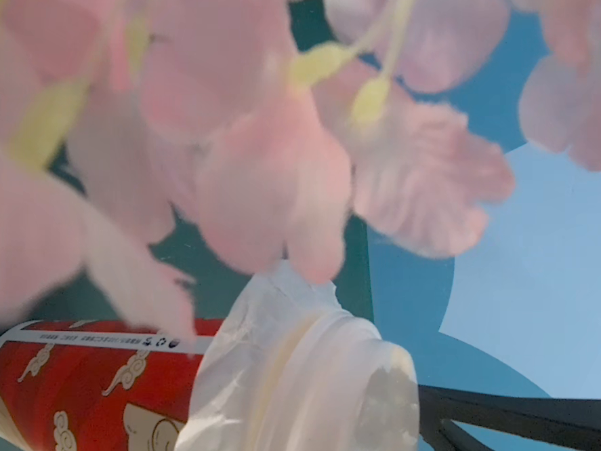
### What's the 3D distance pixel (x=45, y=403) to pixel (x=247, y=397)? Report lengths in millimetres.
Around 110 mm

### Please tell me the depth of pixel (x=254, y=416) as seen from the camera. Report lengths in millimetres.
Around 122 mm

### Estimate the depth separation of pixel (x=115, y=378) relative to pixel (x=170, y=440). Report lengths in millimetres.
Around 28 mm

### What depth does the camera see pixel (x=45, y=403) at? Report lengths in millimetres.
Around 178 mm

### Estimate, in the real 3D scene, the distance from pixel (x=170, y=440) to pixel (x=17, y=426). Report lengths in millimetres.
Around 103 mm

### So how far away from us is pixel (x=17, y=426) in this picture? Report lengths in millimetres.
Around 189 mm

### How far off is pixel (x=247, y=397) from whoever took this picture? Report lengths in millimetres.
Around 123 mm

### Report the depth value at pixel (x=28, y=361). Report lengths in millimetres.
Around 196 mm

